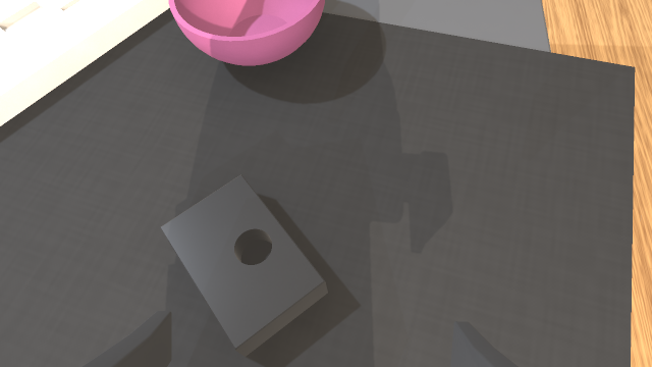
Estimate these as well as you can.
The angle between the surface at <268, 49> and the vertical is 11°.
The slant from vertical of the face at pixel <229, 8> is 47°.
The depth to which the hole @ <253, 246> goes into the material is 13 mm.
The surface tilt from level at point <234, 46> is 88°.
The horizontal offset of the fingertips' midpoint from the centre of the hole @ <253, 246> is 57 mm.
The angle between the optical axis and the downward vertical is 30°.
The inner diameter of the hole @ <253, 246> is 17 mm.
